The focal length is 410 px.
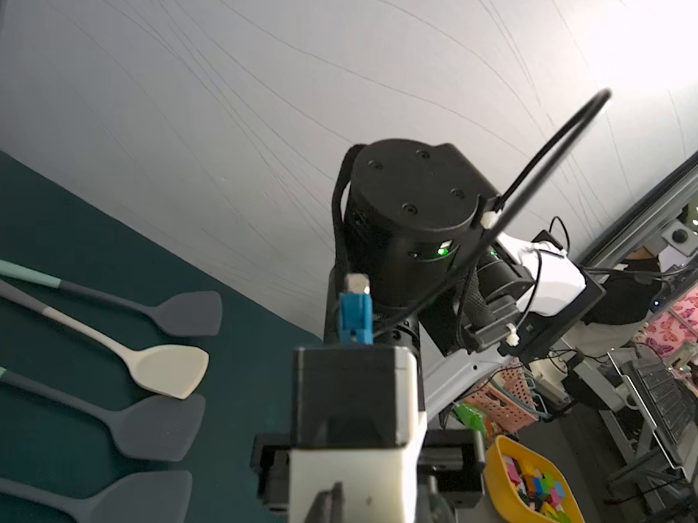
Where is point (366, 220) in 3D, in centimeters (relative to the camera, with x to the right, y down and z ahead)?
(0.9, -1.8, 19.4)

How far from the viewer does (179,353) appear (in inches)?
23.92

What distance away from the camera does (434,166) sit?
214 mm

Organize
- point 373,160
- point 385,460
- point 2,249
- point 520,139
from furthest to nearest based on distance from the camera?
1. point 520,139
2. point 2,249
3. point 373,160
4. point 385,460

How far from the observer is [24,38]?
686mm

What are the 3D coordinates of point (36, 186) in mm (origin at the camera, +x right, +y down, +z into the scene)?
(-489, -107, 695)

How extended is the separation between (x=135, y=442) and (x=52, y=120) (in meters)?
0.542

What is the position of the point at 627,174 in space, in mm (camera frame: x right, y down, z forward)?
(487, -141, 688)

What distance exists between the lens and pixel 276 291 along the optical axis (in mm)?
845

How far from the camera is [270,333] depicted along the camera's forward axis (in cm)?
77.6

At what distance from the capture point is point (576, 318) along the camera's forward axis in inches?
17.84

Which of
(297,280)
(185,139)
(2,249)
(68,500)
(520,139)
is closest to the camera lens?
(68,500)

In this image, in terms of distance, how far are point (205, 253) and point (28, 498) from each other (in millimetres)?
473

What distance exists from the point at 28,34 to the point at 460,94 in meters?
0.670

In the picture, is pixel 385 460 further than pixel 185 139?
No

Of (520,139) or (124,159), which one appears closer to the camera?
(520,139)

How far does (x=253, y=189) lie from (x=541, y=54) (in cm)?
51.5

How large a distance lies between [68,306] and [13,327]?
0.069m

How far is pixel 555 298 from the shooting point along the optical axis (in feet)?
1.356

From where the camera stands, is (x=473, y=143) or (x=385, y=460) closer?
(x=385, y=460)

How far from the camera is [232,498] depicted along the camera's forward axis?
0.519 m

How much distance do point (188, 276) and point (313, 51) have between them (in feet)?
1.358

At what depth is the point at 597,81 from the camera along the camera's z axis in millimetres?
634
